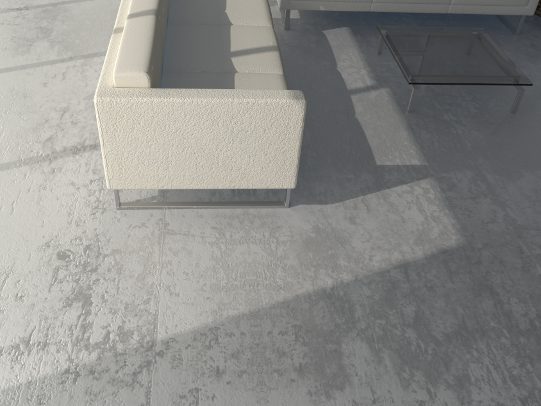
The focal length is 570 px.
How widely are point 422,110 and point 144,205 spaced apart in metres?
1.76

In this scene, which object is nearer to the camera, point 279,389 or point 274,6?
point 279,389

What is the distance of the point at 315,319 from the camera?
2.12 metres

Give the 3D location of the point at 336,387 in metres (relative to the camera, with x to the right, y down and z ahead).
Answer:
(0.22, 0.62, 1.91)

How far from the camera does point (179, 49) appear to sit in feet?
9.55

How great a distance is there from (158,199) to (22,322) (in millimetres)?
811

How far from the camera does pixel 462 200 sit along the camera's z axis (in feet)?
8.94

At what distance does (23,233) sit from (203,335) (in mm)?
926

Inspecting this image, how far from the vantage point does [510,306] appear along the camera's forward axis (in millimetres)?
2236

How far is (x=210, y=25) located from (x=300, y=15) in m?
1.34

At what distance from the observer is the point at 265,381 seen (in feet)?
6.26

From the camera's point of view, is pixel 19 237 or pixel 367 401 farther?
pixel 19 237

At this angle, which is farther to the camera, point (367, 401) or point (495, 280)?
point (495, 280)

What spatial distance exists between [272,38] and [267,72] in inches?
14.6

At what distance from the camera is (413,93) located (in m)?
3.24

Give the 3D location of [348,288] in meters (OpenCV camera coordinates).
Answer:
(0.31, 0.34, 2.25)

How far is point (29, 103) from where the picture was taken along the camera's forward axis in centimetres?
312

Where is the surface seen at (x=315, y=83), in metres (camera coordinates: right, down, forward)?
(0.27, -0.74, 3.52)

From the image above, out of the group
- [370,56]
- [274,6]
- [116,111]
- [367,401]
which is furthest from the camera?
[274,6]

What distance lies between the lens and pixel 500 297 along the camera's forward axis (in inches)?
89.3

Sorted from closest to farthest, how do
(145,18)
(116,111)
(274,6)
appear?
(116,111)
(145,18)
(274,6)

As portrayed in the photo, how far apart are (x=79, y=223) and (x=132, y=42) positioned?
2.60 feet

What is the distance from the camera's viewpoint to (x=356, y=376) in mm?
1948
